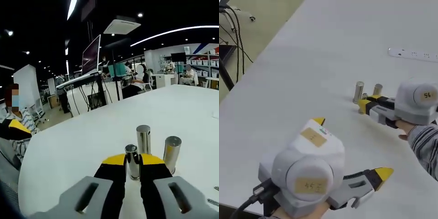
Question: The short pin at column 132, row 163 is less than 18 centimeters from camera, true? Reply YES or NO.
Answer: YES

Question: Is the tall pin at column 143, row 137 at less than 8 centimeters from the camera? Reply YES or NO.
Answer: NO

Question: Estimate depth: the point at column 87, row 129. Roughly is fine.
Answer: 30 centimeters

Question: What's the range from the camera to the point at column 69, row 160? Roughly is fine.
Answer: 18 centimeters

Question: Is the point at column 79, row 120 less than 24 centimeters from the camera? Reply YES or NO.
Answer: NO

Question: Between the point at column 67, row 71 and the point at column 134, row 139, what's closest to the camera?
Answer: the point at column 134, row 139

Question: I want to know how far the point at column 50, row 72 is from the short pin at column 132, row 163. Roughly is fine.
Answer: 628 centimeters

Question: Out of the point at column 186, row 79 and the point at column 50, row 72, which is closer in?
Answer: the point at column 186, row 79

